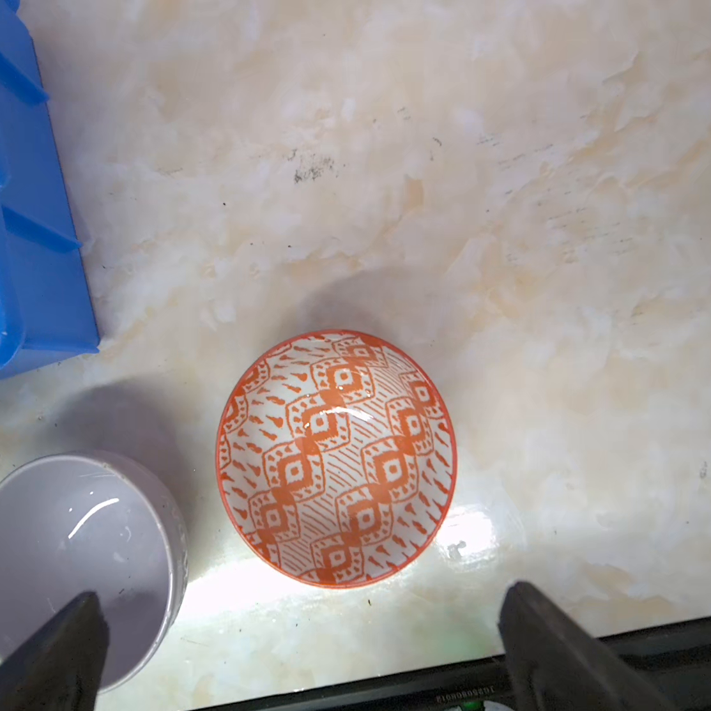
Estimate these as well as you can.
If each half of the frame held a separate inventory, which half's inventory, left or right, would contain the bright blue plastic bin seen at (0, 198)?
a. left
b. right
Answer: a
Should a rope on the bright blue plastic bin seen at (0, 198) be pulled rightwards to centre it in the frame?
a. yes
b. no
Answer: a
